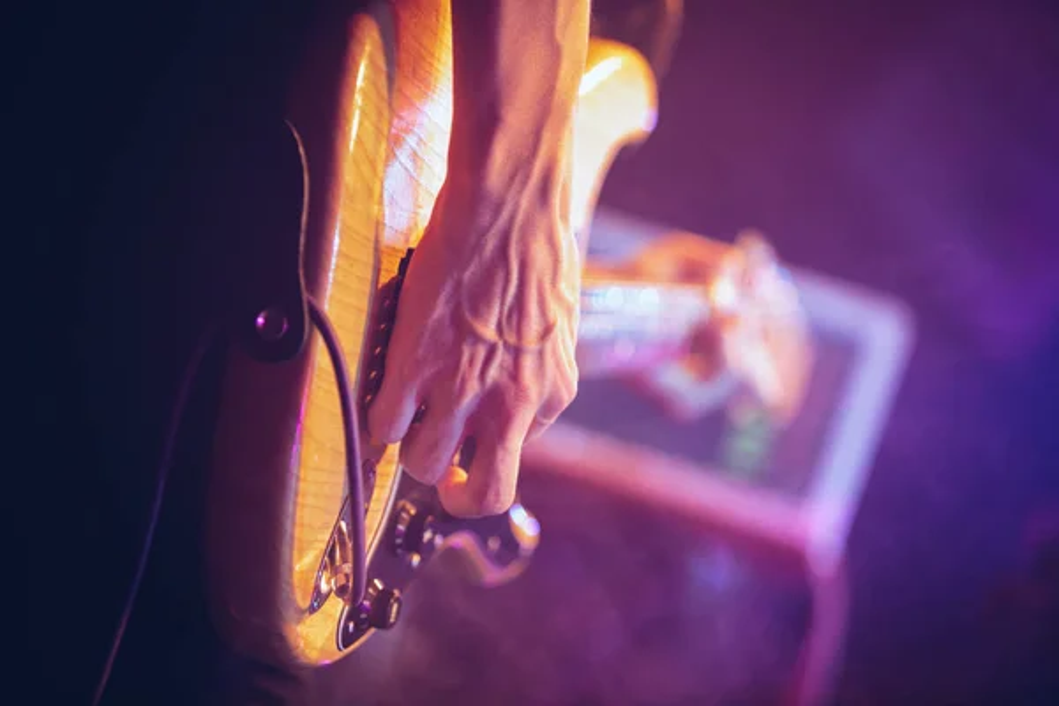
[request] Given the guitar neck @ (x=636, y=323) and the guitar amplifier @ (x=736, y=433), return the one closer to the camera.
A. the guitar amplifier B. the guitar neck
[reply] B. the guitar neck
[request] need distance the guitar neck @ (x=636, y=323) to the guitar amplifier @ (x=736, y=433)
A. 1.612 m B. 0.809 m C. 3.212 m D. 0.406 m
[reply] D. 0.406 m
